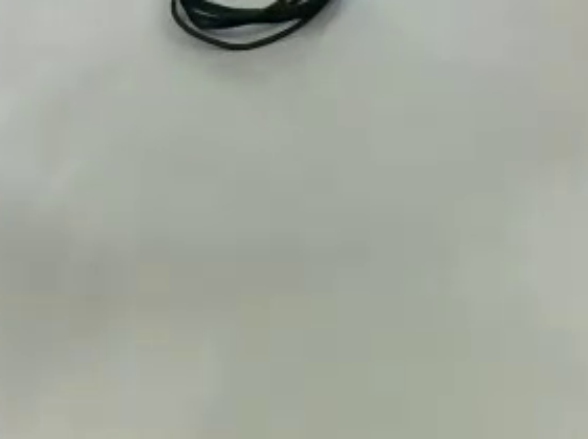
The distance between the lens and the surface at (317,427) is 355 mm.
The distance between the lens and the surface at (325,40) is 544 mm.
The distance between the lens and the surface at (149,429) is 363 mm.
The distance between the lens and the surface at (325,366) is 376 mm.
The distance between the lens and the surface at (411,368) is 369 mm.
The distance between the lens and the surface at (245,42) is 553 mm.
